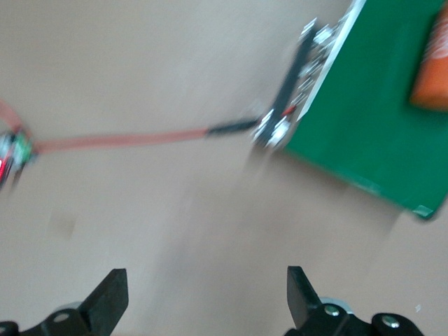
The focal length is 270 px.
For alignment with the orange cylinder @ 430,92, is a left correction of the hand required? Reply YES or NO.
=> NO
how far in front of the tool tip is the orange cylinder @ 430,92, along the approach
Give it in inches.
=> 2.5 in
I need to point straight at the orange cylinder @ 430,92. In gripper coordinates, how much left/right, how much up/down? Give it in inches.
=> right: 6.9 in, up: 4.7 in
